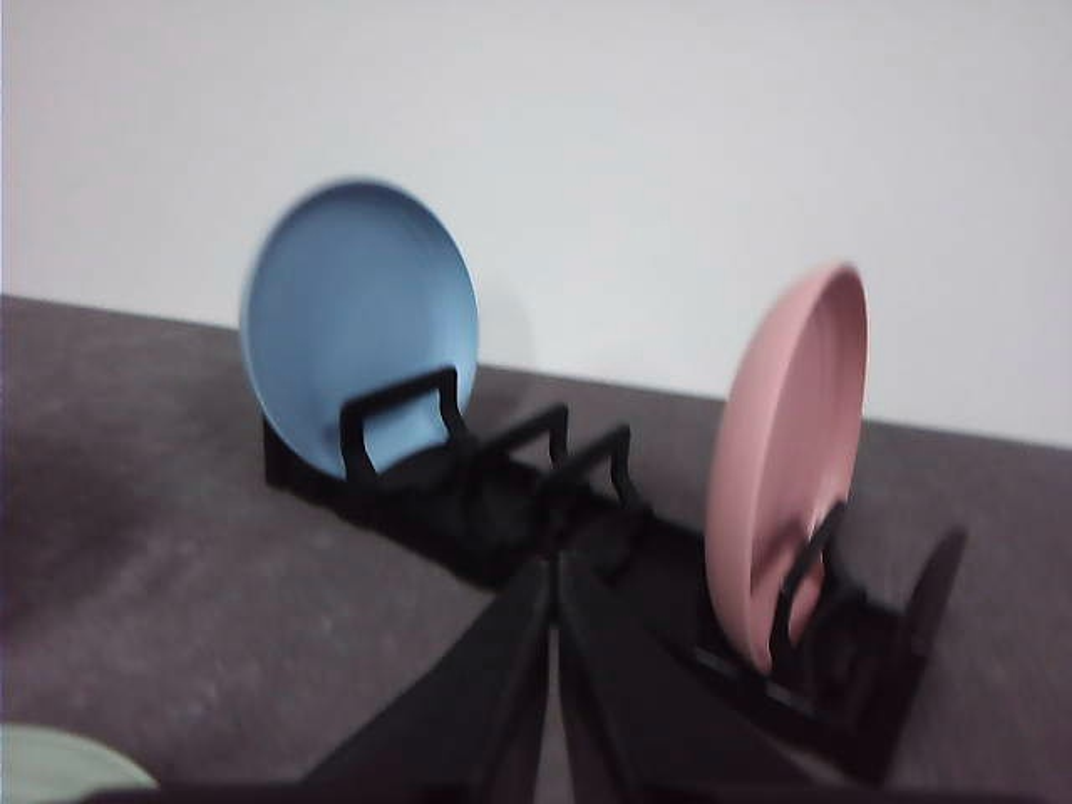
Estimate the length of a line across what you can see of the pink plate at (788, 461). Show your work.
Actual size ≈ 17.1 cm
Opposite edges: (746, 658), (819, 268)
Apparent size = √((819 - 746)² + (658 - 268)²) = 397 px
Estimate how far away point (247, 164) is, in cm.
74.8
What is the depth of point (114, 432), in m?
0.56
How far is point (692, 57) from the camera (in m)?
0.65
